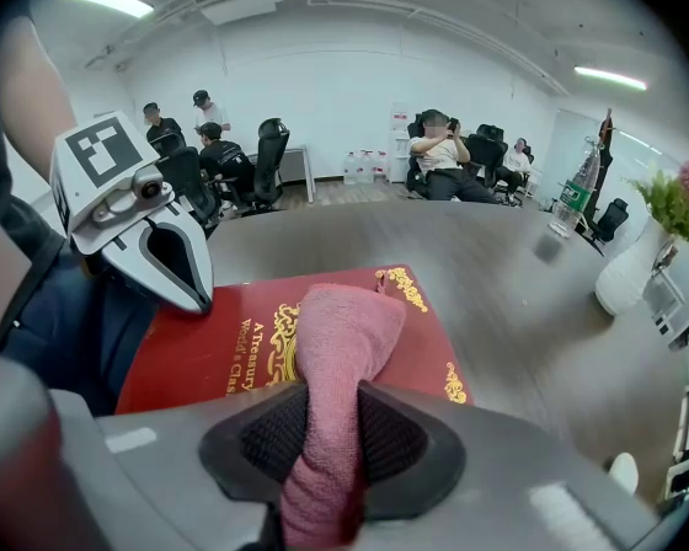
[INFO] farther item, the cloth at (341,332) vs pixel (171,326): pixel (171,326)
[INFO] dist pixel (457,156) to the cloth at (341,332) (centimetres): 215.7
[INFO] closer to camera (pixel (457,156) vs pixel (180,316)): pixel (180,316)
